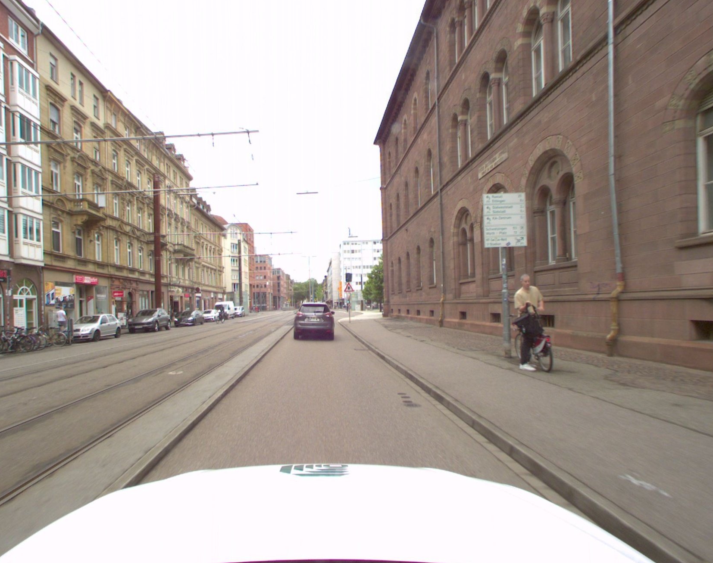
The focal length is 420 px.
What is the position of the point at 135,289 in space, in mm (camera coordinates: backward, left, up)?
(-35855, 20245, -752)

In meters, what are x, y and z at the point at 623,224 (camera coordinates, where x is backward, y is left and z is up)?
(-10.19, -5.84, 1.21)

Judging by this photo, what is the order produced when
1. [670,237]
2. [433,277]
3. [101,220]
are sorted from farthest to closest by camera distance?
[101,220]
[433,277]
[670,237]

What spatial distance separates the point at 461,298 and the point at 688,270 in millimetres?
11905

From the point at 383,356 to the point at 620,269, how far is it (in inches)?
237

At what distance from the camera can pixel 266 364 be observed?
9.90 m

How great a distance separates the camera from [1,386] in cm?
685

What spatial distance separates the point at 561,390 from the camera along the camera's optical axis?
6.40m

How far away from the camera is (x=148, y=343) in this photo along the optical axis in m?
14.7

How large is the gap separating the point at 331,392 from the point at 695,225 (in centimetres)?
748

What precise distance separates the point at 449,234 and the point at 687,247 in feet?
45.1

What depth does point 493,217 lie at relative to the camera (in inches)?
411

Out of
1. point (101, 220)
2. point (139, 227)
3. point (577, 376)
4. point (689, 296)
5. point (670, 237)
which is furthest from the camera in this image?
point (139, 227)

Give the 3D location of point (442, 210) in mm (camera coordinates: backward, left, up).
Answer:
(-23073, -4350, 3634)

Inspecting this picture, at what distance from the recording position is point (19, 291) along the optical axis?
21219 millimetres

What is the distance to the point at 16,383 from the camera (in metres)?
7.07

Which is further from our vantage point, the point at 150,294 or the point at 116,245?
the point at 150,294

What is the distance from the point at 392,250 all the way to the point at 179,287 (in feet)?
79.3

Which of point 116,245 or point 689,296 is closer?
point 689,296

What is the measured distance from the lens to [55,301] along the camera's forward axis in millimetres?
24254

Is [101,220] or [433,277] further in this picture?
[101,220]

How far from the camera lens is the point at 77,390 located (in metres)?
6.43

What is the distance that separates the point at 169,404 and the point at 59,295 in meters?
25.4
